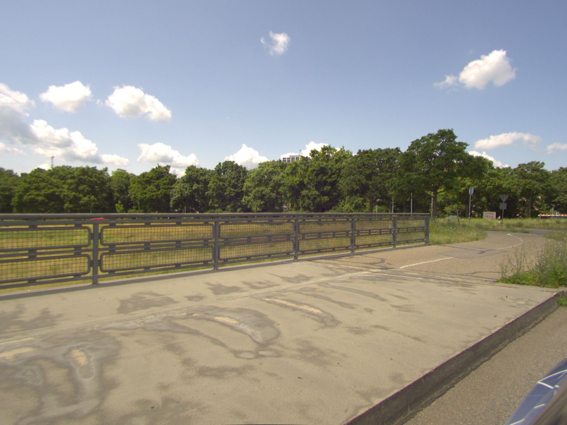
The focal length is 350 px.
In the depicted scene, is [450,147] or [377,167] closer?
[450,147]

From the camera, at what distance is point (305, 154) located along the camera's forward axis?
58.4 meters

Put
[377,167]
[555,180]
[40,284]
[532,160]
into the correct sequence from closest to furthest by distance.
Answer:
[40,284] < [377,167] < [532,160] < [555,180]

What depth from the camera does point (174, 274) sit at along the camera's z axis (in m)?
20.3

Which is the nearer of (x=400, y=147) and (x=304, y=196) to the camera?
(x=400, y=147)

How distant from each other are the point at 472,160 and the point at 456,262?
105ft

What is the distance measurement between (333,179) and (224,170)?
30.9 metres

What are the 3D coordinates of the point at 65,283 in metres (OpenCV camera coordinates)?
(-16.01, 5.01, 25.12)

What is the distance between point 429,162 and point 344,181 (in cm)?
1107

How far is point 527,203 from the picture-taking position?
258ft

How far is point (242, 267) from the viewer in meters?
15.0

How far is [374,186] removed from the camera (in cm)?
4711

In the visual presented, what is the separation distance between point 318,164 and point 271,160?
55.2 ft

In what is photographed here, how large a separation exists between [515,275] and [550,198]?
89892 mm

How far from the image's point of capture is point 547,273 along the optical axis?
6.57 metres

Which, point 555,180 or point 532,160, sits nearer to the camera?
point 532,160

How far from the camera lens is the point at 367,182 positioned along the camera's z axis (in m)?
47.9

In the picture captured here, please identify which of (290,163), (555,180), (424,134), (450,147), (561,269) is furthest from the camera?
(555,180)

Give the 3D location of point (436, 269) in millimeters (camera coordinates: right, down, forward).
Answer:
(3211, 1159, 7615)

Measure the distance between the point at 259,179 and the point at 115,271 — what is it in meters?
38.9

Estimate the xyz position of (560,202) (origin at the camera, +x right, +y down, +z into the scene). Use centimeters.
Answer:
(5844, -216, 7751)

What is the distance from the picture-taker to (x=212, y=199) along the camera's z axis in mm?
74784

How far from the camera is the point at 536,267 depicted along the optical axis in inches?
318
